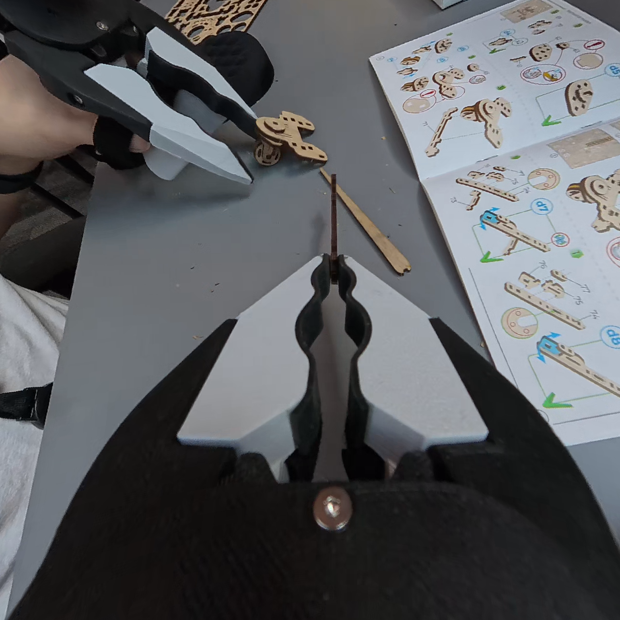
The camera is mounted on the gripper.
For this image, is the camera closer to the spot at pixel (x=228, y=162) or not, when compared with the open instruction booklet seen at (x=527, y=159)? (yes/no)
No.
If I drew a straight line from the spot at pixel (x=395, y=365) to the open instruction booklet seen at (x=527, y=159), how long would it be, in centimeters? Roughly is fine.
17 centimeters.
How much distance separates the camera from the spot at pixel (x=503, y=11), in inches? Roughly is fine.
9 inches.
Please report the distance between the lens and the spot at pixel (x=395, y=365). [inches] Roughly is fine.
3 inches.
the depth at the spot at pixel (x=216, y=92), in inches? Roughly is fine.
9 inches.
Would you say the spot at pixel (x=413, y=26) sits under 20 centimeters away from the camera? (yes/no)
No.
